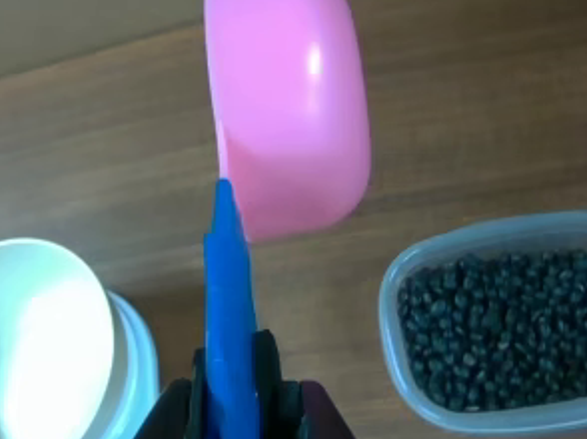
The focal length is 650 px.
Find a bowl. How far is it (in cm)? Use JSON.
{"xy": [556, 230], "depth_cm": 39.4}
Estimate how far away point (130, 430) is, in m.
0.453
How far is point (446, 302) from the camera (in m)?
0.398
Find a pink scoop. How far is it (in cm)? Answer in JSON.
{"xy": [284, 60], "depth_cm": 13.7}
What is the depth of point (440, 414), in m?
0.364
